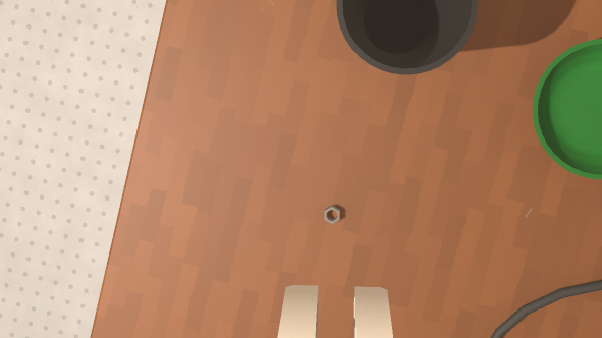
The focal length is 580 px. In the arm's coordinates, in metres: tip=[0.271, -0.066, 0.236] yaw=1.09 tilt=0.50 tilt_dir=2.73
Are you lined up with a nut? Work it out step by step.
Nut: at (332, 220)
Where the gripper would land: (353, 145)
Offset right in the image ≈ -0.013 m
Offset up in the image ≈ -0.047 m
Image right, in the arm's axes = (cos(yaw), sin(yaw)) = (cos(1.09), sin(1.09)) = (0.462, 0.887)
Image up, in the arm's axes = (-sin(yaw), cos(yaw)) = (-0.887, 0.462)
Move = offset right * image right + offset up * image up = -0.013 * (0.462, 0.887) + (-0.047) * (-0.887, 0.462) = (0.036, -0.033) m
Target = tip + move = (0.271, -0.066) + (0.036, -0.033) = (0.307, -0.099) m
Length of the move = sqrt(0.036^2 + (-0.033)^2) = 0.049 m
Lined up (within 0.02 m)? 0.049 >= 0.02, so no
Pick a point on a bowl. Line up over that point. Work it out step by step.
Bowl: at (597, 109)
Where the gripper would land: (353, 145)
Offset right in the image ≈ 0.147 m
Offset up in the image ≈ 0.026 m
Image right, in the arm's axes = (cos(yaw), sin(yaw)) = (cos(1.09), sin(1.09)) = (0.462, 0.887)
Image up, in the arm's axes = (-sin(yaw), cos(yaw)) = (-0.887, 0.462)
Move = offset right * image right + offset up * image up = 0.147 * (0.462, 0.887) + 0.026 * (-0.887, 0.462) = (0.045, 0.142) m
Target = tip + move = (0.271, -0.066) + (0.045, 0.142) = (0.316, 0.076) m
Length of the move = sqrt(0.045^2 + 0.142^2) = 0.149 m
Lined up already (within 0.02 m)? 0.149 >= 0.02, so no
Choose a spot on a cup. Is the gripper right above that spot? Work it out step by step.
Cup: at (406, 3)
Where the gripper would land: (353, 145)
Offset right in the image ≈ 0.031 m
Offset up in the image ≈ 0.088 m
Image right, in the arm's axes = (cos(yaw), sin(yaw)) = (cos(1.09), sin(1.09)) = (0.462, 0.887)
Image up, in the arm's axes = (-sin(yaw), cos(yaw)) = (-0.887, 0.462)
Move = offset right * image right + offset up * image up = 0.031 * (0.462, 0.887) + 0.088 * (-0.887, 0.462) = (-0.064, 0.068) m
Target = tip + move = (0.271, -0.066) + (-0.064, 0.068) = (0.207, 0.002) m
Length of the move = sqrt((-0.064)^2 + 0.068^2) = 0.093 m
Lined up (within 0.02 m)? 0.093 >= 0.02, so no
